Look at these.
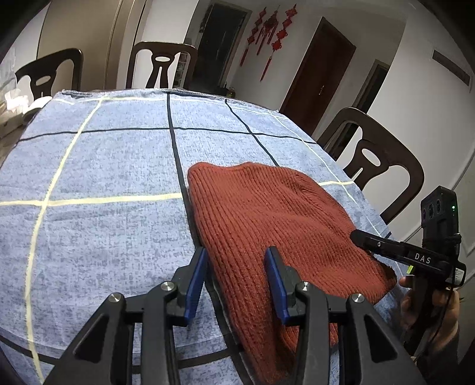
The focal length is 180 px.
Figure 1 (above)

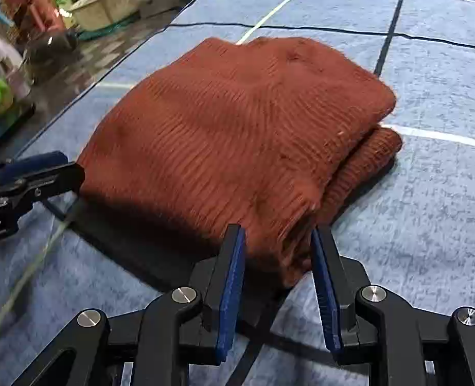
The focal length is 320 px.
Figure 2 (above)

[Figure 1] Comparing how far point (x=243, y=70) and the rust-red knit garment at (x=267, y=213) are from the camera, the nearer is the rust-red knit garment at (x=267, y=213).
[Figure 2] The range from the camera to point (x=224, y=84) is 21 centimetres.
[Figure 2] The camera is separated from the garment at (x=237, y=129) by 18 centimetres.
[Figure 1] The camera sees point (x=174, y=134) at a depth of 26 centimetres.
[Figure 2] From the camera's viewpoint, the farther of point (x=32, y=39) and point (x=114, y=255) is point (x=32, y=39).
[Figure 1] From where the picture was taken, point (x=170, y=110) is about 33 centimetres away.
